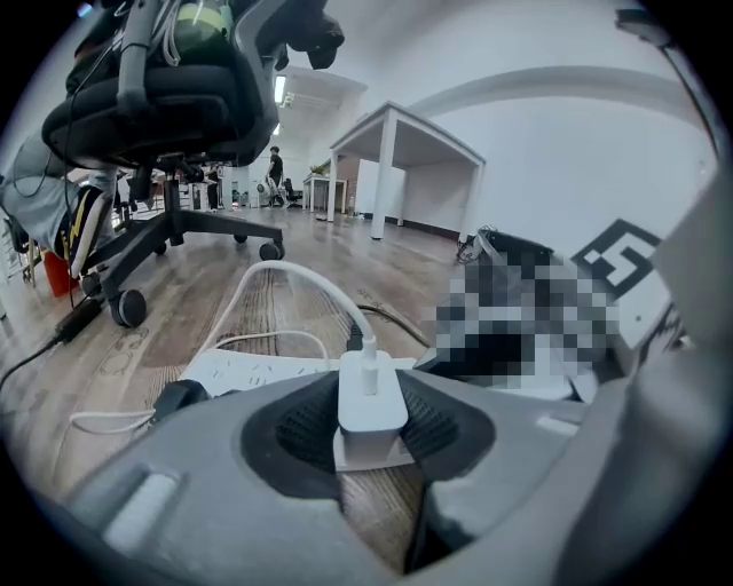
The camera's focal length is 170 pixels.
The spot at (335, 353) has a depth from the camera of 197 mm.
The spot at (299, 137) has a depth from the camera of 4242 mm.
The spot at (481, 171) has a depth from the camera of 1107 mm.
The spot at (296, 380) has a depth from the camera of 89 mm.
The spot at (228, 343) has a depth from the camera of 180 mm.
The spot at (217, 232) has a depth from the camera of 362 mm.
